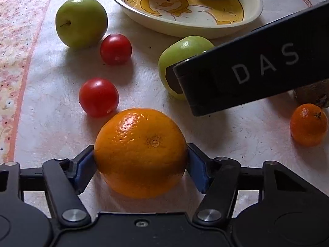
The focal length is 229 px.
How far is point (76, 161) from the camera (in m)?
0.11
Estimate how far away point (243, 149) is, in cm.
16.8
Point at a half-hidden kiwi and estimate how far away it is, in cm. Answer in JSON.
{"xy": [313, 90], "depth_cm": 16.7}
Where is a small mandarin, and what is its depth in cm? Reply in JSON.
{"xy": [308, 124], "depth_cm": 15.1}
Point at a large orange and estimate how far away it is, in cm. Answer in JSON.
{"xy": [141, 151], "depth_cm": 11.5}
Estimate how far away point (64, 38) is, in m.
0.21
